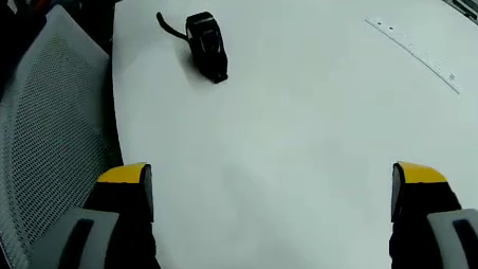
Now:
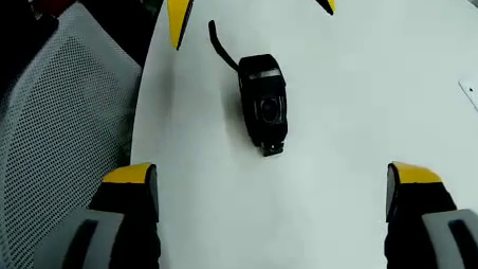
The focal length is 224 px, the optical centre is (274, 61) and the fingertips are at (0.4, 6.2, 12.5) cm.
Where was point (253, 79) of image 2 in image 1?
[196, 24]
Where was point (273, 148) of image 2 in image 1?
[220, 76]
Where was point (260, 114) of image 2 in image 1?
[206, 46]
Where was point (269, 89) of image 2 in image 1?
[208, 28]
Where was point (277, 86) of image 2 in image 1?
[213, 26]
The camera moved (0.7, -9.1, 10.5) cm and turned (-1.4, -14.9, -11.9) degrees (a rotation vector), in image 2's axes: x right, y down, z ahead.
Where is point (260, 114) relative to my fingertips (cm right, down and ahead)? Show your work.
In image 1: (206, 46)
Lens distortion: small
Corrected for the turn = (206, 46) rotated by (1.4, 14.9, 11.9) degrees = (271, 34)
Shift in y = 34 − 114 = -80 px
Pixels from centre = 34 − 61 = -27 px
Depth = (focal length × move down − pixels from centre × move ahead) ÷ shift = (224 × (-9.1) − (-27) × 10.5) ÷ (-80) = (-2038.4 − (-283.5)) ÷ (-80) = -1754.9 ÷ (-80) = 21.9 cm
Right of the camera = (x − centre x) × depth ÷ focal length = (260 − 274) × 21.9 ÷ 224 = -1.4 cm
Down from the camera = (y − centre y) × depth ÷ focal length = (114 − 61) × 21.9 ÷ 224 = 5.2 cm
Offset = (right, down, depth) − fingertips = (-1.4, 5.2, 21.9) − (0.4, 6.2, 12.5) = (-1.8, -1.0, 9.4) cm
Between the fingers? no
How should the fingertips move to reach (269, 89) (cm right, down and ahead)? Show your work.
In image 1: (208, 28)
Lens distortion: small
Corrected for the turn = (208, 28) rotated by (1.4, 14.9, 11.9) degrees = (276, 17)
Shift in y = 17 − 89 = -72 px
Pixels from centre = 17 − 61 = -44 px
Depth = (focal length × move down − pixels from centre × move ahead) ÷ shift = (224 × (-9.1) − (-44) × 10.5) ÷ (-72) = (-2038.4 − (-462)) ÷ (-72) = -1576.4 ÷ (-72) = 21.9 cm
Right of the camera = (x − centre x) × depth ÷ focal length = (269 − 274) × 21.9 ÷ 224 = -0.5 cm
Down from the camera = (y − centre y) × depth ÷ focal length = (89 − 61) × 21.9 ÷ 224 = 2.7 cm
Offset = (right, down, depth) − fingertips = (-0.5, 2.7, 21.9) − (0.4, 6.2, 12.5) = (-0.9, -3.5, 9.4) cm
Between the fingers? no
